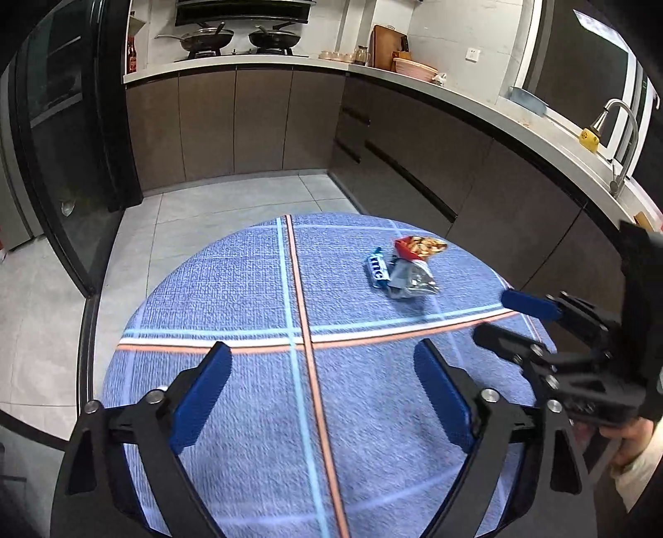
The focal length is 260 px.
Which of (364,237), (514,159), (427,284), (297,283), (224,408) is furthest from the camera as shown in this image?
(514,159)

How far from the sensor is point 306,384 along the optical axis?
0.197 m

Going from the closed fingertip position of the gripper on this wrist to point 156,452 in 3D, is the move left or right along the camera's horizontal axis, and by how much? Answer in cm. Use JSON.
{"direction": "left", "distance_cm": 4.5}

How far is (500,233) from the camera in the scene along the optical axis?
2.042ft

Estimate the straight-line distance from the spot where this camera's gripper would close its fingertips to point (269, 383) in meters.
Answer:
0.092

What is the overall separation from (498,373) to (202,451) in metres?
0.300

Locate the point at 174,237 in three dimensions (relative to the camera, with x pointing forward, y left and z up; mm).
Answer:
(1048, 717, 193)

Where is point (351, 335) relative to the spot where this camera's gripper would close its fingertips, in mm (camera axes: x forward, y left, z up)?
(104, -25, -20)

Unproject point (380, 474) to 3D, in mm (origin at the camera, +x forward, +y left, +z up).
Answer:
(151, -43, -153)

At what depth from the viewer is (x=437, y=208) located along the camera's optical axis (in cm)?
85.1

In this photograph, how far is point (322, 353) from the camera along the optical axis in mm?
218

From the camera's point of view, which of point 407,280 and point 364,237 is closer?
point 407,280

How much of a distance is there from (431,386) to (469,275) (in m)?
0.287

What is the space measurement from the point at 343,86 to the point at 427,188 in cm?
87.9

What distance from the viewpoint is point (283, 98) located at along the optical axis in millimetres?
1135

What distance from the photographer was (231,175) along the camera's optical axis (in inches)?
54.57

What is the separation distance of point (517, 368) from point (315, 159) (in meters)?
1.594

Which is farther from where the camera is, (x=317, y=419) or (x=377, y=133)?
(x=377, y=133)

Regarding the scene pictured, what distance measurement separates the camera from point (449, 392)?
0.248 feet

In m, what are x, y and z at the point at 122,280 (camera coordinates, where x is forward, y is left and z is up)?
(0.841, 0.878, -0.011)

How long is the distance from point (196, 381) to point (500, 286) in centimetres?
39.5

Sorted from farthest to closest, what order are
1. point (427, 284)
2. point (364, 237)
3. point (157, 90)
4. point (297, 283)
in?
1. point (157, 90)
2. point (364, 237)
3. point (297, 283)
4. point (427, 284)

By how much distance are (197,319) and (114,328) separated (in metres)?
0.854

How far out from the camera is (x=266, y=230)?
1.017 feet

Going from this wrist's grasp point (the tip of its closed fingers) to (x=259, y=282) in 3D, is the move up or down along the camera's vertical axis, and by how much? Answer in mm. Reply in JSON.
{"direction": "up", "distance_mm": 30}

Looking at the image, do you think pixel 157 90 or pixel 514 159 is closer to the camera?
pixel 514 159

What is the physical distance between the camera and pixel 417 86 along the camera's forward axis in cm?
72.4
